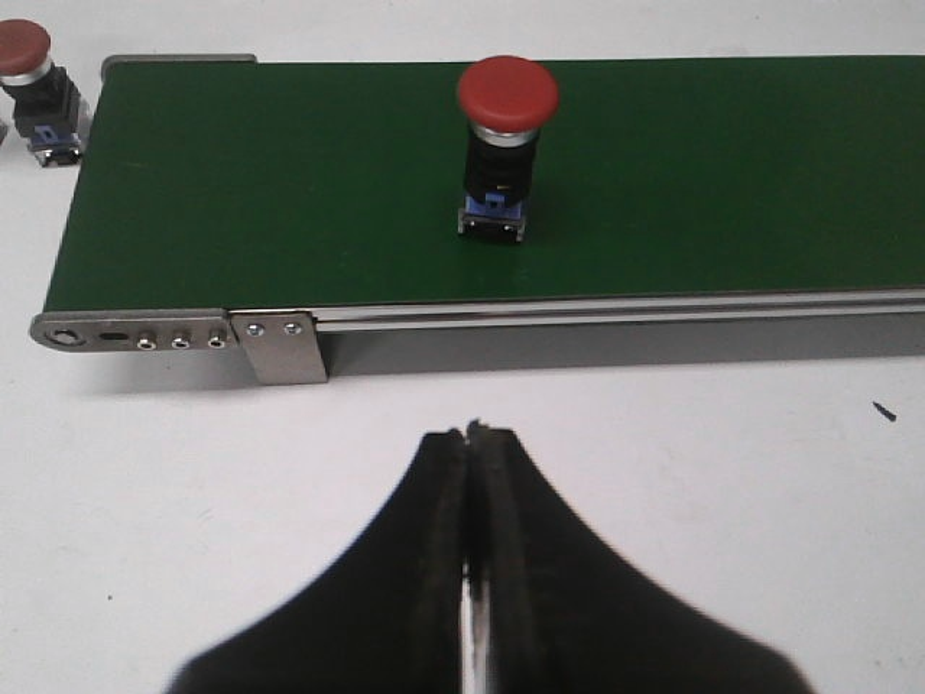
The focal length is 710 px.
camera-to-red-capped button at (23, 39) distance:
0.37 meters.
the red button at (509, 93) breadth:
0.04 meters.
